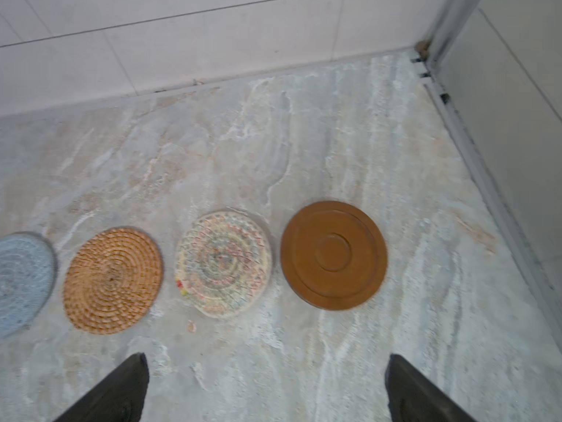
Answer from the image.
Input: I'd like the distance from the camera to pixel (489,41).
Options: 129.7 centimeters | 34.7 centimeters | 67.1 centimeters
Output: 34.7 centimeters
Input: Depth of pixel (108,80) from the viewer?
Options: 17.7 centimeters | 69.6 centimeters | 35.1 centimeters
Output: 35.1 centimeters
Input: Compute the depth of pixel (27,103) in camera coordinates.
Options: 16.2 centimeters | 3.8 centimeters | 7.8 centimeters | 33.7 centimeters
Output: 33.7 centimeters
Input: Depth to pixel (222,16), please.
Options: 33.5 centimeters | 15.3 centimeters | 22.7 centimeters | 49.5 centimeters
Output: 33.5 centimeters
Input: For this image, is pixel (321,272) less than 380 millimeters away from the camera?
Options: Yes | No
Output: Yes
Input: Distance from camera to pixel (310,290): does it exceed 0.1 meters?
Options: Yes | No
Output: Yes
